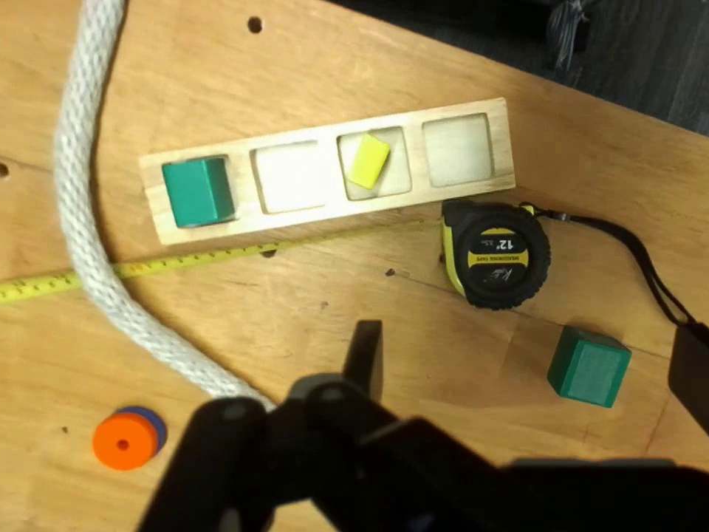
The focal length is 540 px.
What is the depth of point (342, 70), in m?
0.311
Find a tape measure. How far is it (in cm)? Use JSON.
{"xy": [497, 254], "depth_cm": 30.4}
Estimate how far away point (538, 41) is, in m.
1.115
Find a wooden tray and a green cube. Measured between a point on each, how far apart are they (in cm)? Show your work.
Wooden tray: pixel (322, 211), depth ≈ 31.8 cm
Green cube: pixel (590, 368), depth ≈ 33.0 cm
Gap in the image plane ≈ 18.6 cm
Depth gap = 33.0 - 31.8 = 1.2 cm
Straight-line distance = √(gap in the image plane² + depth gap²) = √(18.6² + 1.2²) = 18.6 cm
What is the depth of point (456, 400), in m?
0.360
